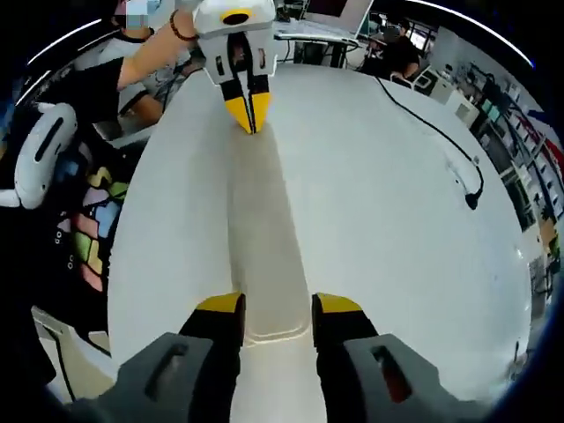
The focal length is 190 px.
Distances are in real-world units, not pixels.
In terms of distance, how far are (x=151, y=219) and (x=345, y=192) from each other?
233 millimetres

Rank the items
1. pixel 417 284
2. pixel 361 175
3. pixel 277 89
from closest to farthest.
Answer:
pixel 417 284 → pixel 361 175 → pixel 277 89

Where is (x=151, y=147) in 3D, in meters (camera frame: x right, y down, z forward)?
(-0.212, -0.104, 0.241)

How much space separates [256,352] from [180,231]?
140 mm

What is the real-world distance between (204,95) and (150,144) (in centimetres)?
17.1

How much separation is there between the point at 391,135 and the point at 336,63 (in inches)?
20.37

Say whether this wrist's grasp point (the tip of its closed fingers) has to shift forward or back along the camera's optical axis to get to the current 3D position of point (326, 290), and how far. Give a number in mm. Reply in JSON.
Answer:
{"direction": "forward", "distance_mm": 29}

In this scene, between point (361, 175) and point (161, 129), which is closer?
point (361, 175)

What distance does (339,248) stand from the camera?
0.177 metres

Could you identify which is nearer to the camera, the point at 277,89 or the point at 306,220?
the point at 306,220

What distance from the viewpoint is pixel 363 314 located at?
0.075m

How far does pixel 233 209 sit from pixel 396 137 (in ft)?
1.071

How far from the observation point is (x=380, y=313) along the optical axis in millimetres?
143

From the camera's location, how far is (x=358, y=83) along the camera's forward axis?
16.31 inches

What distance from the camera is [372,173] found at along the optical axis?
9.12 inches

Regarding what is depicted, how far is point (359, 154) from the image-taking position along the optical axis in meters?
0.248

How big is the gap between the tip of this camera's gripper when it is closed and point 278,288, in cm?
1.3

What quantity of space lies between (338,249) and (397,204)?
112mm

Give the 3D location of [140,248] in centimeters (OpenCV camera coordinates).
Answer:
(-15.4, 4.2, 16.1)

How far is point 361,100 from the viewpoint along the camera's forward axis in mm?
352

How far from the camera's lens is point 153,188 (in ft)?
0.658

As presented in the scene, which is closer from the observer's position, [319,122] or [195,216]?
[195,216]

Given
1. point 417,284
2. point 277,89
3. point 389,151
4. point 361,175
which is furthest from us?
point 277,89

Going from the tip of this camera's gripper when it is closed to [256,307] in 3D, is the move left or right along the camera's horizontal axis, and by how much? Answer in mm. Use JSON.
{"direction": "left", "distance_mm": 28}

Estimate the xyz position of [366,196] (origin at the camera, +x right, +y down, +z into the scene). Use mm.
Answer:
(106, -18, 211)

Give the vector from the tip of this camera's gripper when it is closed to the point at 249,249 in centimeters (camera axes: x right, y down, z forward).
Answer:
(-3.5, -2.4, 1.6)

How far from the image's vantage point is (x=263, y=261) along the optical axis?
139mm
